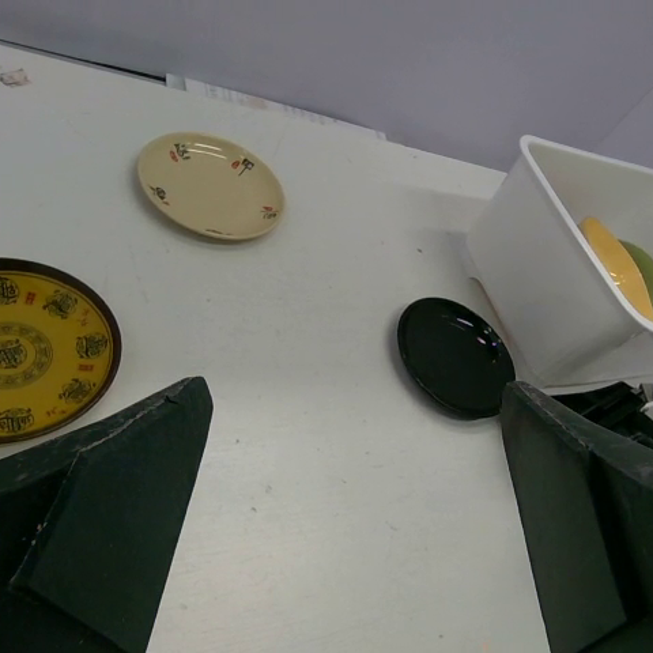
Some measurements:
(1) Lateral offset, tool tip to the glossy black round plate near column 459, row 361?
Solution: 3.9 inches right
